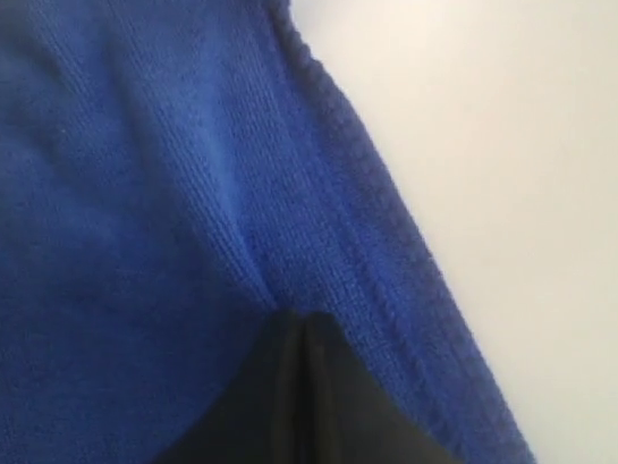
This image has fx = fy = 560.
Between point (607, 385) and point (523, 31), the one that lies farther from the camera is point (523, 31).
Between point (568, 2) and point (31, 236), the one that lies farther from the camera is point (568, 2).
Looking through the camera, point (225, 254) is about 0.119 metres away.
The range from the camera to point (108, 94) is 0.130 metres.
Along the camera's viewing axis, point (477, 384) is 0.117 metres out.
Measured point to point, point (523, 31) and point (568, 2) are 0.015 metres apart.
